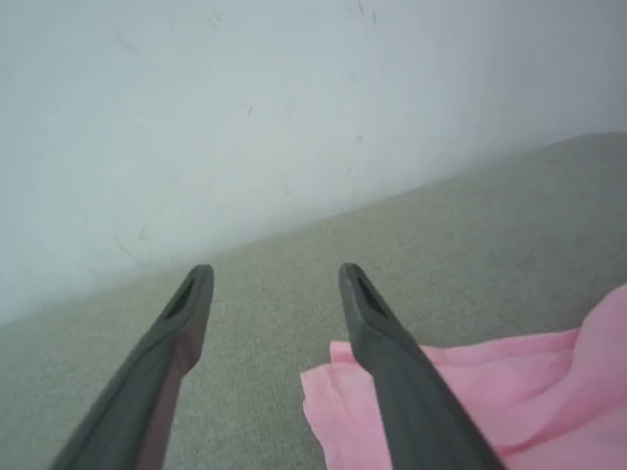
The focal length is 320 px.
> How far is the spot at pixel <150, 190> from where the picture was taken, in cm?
44 cm
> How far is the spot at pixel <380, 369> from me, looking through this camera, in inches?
3 in
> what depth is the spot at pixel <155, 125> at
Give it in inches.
15 in
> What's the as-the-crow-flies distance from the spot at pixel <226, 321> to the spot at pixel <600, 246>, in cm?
36 cm
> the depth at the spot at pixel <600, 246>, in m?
0.31 m
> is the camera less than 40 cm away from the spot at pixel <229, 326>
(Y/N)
Y
